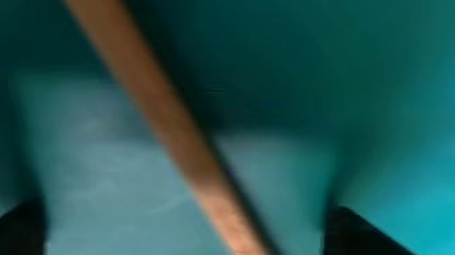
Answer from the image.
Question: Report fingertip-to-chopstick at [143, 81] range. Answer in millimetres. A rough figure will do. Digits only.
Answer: 34

